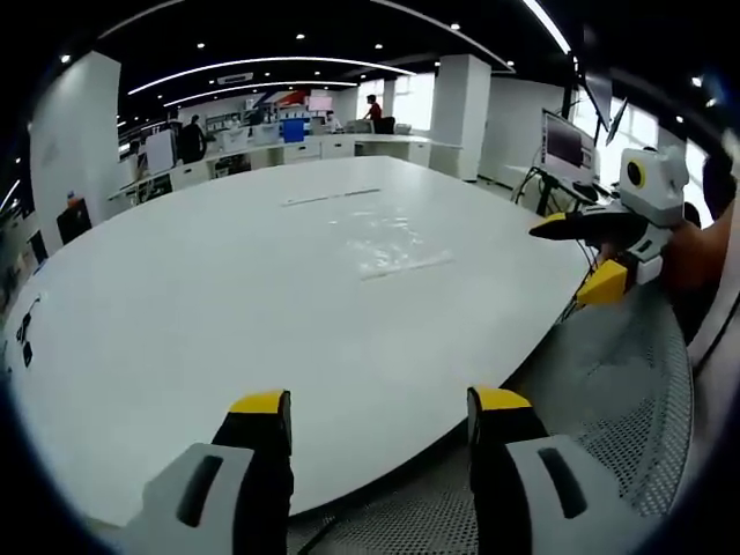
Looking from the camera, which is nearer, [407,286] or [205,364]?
[205,364]

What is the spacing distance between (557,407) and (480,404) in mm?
144

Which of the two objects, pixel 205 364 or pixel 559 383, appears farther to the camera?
pixel 205 364

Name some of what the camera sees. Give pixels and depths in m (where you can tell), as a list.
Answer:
- big white table [208,312]: 0.261 m
- clear plastic zip bag [387,245]
- thin strip [353,193]: 0.654 m
- monitor [563,148]: 0.617 m

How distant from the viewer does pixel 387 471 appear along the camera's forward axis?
14.6 cm

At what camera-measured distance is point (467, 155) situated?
3655 mm

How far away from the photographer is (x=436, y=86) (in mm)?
3301

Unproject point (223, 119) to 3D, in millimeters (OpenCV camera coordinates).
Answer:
(-3958, -4115, 4392)

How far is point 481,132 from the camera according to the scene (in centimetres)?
351.4

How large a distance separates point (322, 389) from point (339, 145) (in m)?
2.706

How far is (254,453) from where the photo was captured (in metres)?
0.057

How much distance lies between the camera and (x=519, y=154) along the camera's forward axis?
11.668 ft

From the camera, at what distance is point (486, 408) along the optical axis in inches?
3.33

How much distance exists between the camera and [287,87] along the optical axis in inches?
191.41

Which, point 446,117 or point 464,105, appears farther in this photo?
point 446,117

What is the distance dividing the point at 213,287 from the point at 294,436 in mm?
249

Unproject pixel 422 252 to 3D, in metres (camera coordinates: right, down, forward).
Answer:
(0.078, -0.045, 0.411)

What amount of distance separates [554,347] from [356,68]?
7312mm
